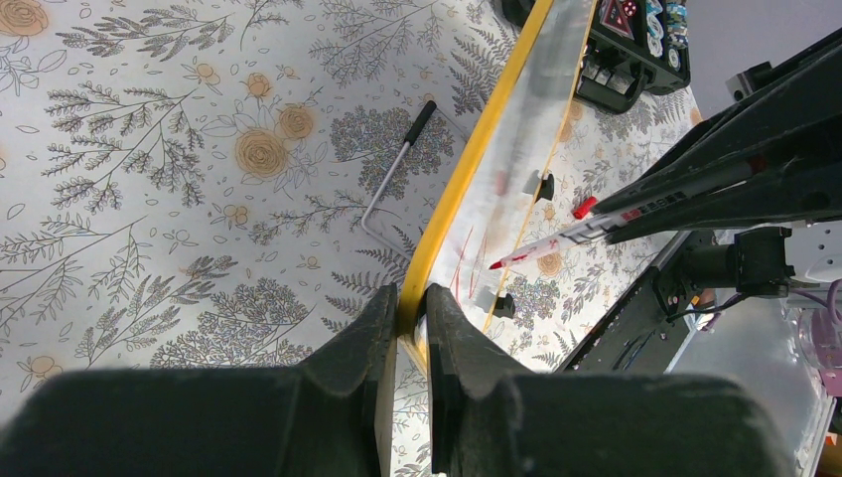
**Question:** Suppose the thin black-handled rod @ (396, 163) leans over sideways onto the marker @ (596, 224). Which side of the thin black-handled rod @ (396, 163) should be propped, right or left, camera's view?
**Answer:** right

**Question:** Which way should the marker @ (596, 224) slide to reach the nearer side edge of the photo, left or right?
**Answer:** right

